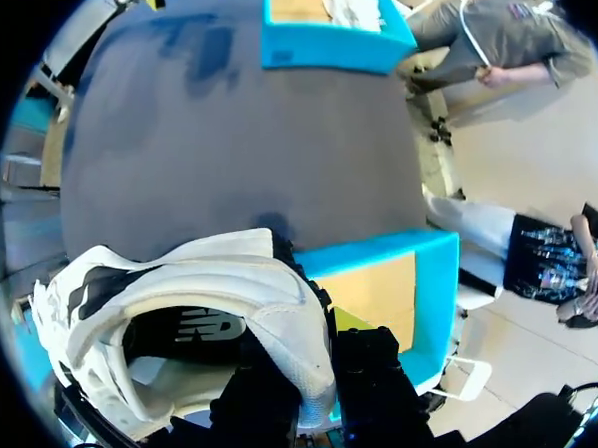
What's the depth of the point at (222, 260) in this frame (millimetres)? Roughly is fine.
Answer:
103 millimeters.
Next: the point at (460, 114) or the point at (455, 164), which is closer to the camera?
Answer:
The point at (460, 114).
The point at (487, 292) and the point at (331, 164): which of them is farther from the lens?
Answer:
The point at (487, 292).
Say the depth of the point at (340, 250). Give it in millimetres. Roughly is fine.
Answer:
374 millimeters.
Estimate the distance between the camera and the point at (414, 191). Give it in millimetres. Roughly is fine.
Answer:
434 millimeters.
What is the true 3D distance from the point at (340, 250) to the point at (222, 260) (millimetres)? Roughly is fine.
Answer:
296 millimeters.
